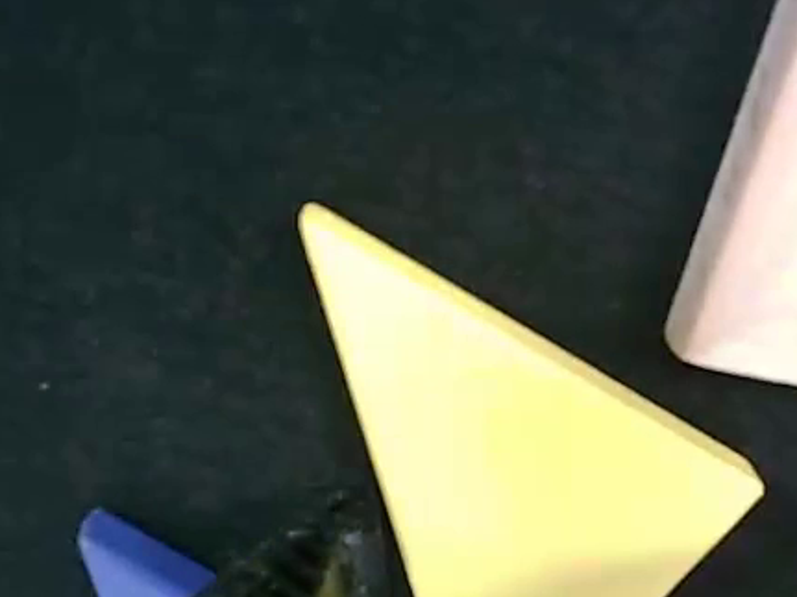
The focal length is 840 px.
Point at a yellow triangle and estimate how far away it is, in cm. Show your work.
Location: (509, 522)
Edges: (384, 498), (664, 410)
Span in pixels = √((664 - 384)² + (498 - 410)²) = 294 px
Actual span ≈ 3.8 cm
Distance = focal length × actual span / span in pixels = 840 × 3.8 / 294 = 10.9 cm
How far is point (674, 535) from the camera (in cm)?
11.1
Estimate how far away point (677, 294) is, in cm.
10.3
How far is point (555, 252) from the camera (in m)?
0.102
